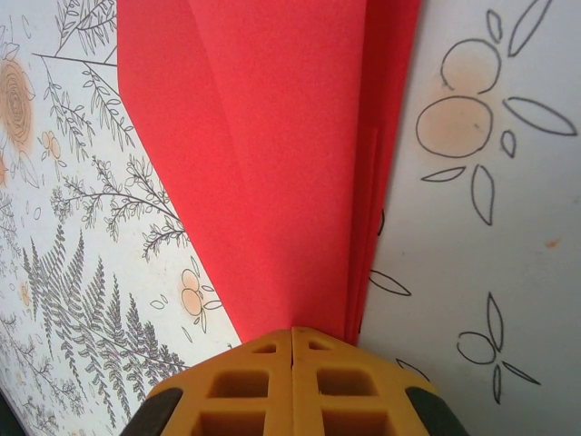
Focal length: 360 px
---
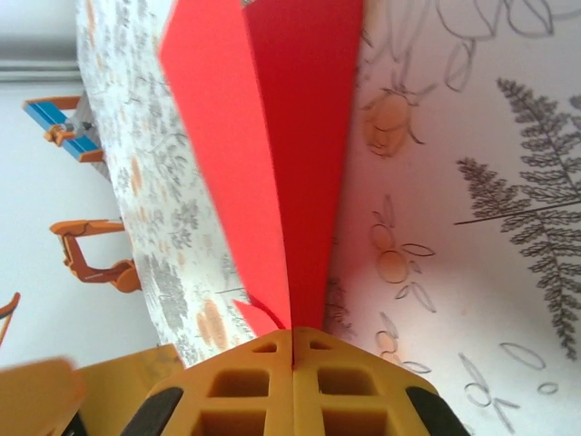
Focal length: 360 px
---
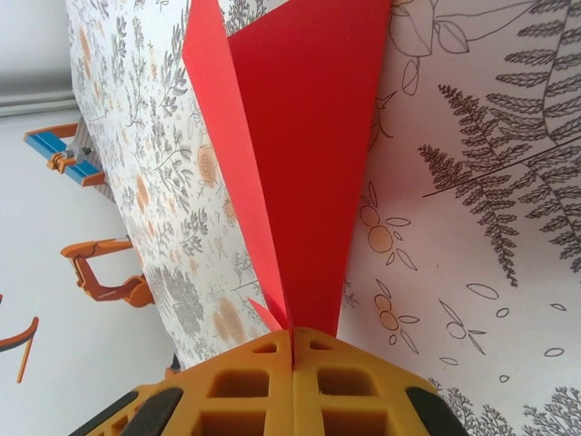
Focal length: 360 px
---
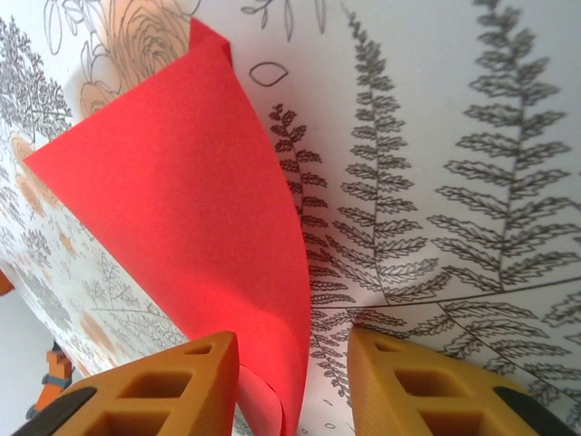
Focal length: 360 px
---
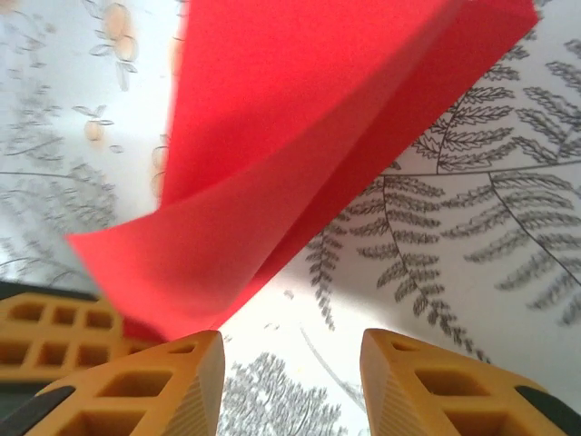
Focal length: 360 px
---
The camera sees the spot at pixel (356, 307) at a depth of eleven centimetres.
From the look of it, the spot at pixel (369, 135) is nine centimetres from the camera.
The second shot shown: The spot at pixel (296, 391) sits six centimetres from the camera.
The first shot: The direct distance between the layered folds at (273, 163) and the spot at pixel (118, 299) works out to eleven centimetres.
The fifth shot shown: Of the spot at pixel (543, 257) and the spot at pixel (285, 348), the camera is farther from the spot at pixel (285, 348).
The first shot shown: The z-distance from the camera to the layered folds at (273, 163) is eight centimetres.
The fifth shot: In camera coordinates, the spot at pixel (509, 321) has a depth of nine centimetres.
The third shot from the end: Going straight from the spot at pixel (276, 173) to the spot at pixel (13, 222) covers seventy centimetres.
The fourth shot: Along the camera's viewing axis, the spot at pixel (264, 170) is eight centimetres out.
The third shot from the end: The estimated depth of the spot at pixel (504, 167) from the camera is ten centimetres.
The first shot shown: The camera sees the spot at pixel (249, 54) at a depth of eight centimetres.
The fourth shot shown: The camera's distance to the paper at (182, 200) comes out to nine centimetres.
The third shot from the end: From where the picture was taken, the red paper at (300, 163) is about eleven centimetres away.
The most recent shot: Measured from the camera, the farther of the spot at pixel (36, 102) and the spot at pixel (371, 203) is the spot at pixel (36, 102).
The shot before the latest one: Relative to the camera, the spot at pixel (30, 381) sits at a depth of eighty-three centimetres.
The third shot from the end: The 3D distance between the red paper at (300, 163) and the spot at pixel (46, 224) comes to sixty-nine centimetres.
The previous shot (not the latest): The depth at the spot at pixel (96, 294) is twenty-four centimetres.
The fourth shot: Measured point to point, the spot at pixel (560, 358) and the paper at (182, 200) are nine centimetres apart.
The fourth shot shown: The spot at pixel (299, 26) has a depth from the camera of six centimetres.
